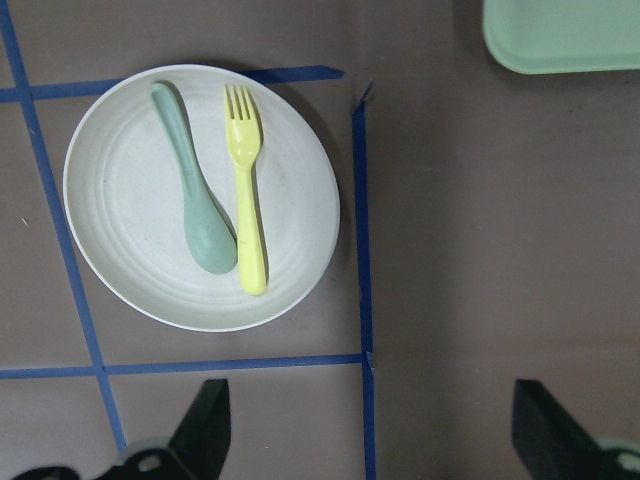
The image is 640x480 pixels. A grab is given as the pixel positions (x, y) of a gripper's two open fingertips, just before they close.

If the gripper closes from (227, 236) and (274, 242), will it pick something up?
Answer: Yes

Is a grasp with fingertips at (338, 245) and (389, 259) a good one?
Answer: No

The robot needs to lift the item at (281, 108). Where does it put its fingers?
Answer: [[218, 214], [271, 186]]

